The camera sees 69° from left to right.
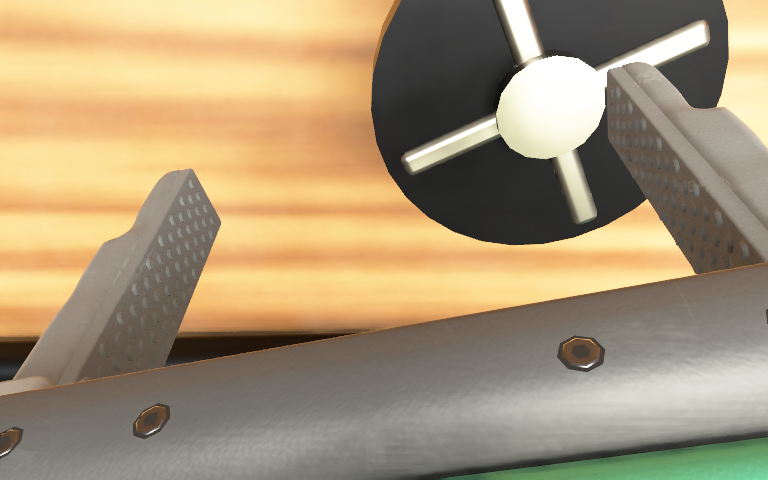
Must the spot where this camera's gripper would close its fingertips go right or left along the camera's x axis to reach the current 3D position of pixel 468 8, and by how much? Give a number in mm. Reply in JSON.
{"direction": "right", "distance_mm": 23}

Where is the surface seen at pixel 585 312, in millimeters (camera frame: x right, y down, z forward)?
(23, 8, 63)

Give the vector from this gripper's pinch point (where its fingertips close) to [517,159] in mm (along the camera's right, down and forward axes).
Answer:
(46, -6, 52)

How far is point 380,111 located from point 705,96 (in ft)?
0.366

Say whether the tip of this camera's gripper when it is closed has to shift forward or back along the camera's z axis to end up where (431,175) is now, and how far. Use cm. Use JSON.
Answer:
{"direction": "forward", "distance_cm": 5.5}

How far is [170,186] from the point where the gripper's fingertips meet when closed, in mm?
61

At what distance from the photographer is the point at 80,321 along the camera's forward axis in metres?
0.108

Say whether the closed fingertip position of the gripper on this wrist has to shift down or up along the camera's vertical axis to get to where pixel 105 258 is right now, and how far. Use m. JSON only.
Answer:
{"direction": "down", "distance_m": 0.028}

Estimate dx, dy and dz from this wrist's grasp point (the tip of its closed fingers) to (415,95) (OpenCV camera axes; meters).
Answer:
(0.008, -0.026, 0.038)

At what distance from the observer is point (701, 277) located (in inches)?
2.45

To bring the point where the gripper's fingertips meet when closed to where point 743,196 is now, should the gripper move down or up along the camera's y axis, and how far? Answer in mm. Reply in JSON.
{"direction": "down", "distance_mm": 17}

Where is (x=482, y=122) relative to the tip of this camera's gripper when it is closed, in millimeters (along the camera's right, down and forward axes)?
(31, -17, 41)

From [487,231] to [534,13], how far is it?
82 millimetres

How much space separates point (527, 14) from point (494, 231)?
83 mm

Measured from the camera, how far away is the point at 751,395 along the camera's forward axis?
0.165ft

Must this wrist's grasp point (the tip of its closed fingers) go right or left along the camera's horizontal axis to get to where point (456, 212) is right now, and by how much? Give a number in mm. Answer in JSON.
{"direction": "right", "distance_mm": 25}

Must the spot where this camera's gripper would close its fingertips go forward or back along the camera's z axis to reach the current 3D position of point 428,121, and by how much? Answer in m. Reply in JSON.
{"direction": "forward", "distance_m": 0.043}

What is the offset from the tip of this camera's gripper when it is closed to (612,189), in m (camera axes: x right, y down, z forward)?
(0.084, 0.005, 0.059)

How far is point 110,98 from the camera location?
27.4cm

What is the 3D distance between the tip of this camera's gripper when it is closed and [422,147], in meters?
0.049
